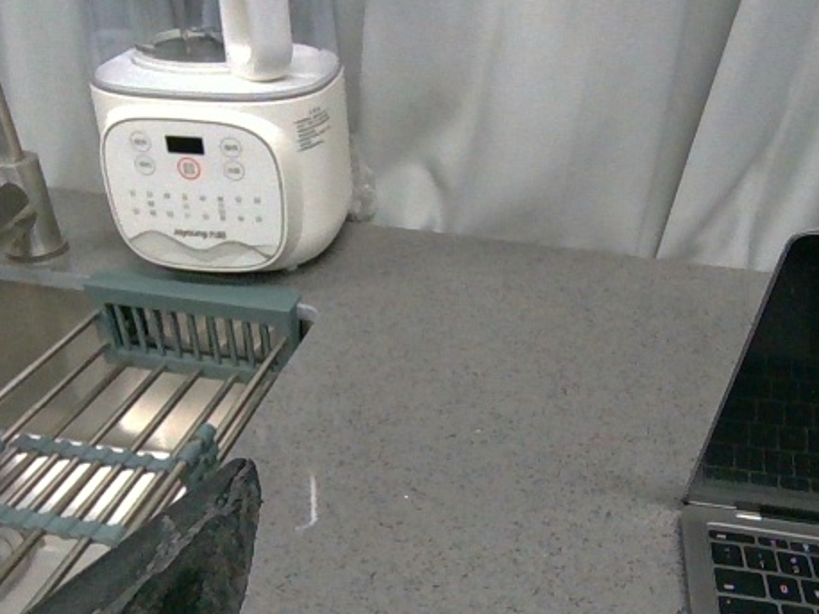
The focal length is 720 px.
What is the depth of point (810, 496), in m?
0.42
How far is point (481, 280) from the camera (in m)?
0.68
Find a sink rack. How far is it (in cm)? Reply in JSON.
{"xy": [151, 392], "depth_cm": 63.5}
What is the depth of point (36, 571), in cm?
46.4
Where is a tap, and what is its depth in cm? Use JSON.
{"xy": [15, 219], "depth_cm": 62.4}
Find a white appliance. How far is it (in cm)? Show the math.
Location: (226, 165)
Edge pixels: (95, 108), (342, 80)
Apparent size = sqrt((342 - 95)**2 + (108 - 80)**2) = 249 px
Actual size ~ 20.1 cm
Depth = focal length * actual size / apparent size = 720 * 20.1 / 249 = 58.1 cm
